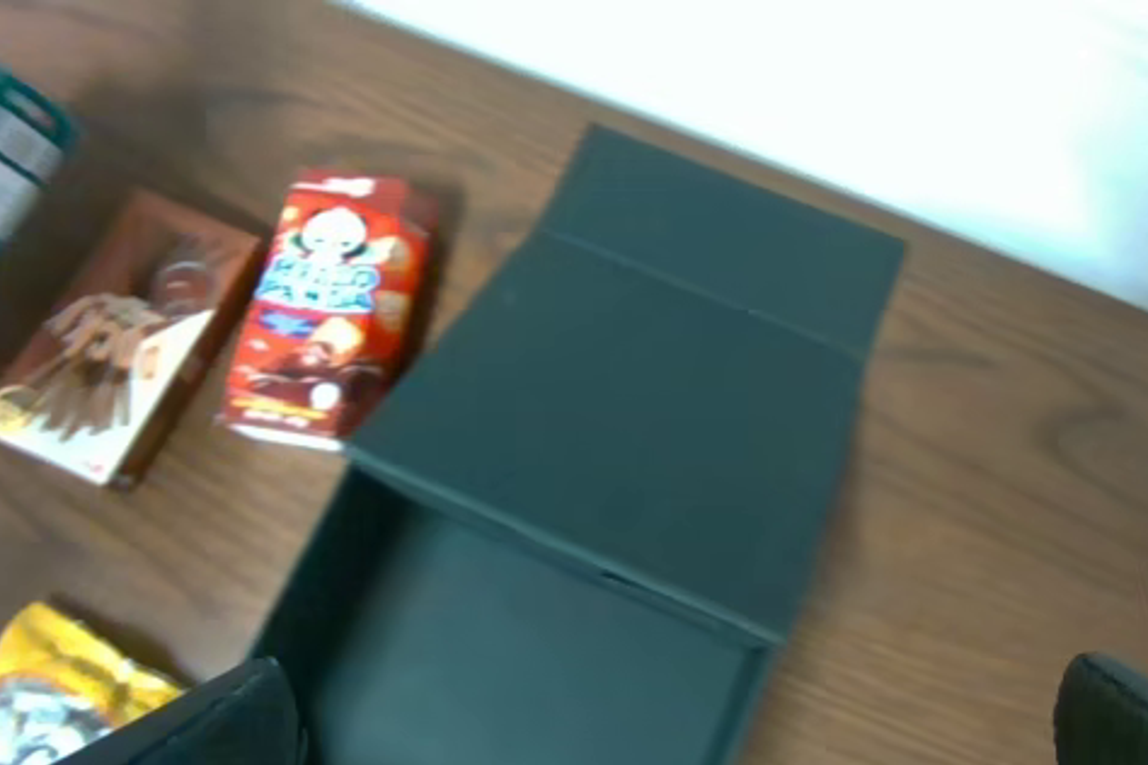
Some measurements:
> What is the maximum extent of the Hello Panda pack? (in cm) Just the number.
14.3
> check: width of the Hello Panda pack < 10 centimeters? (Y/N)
Y
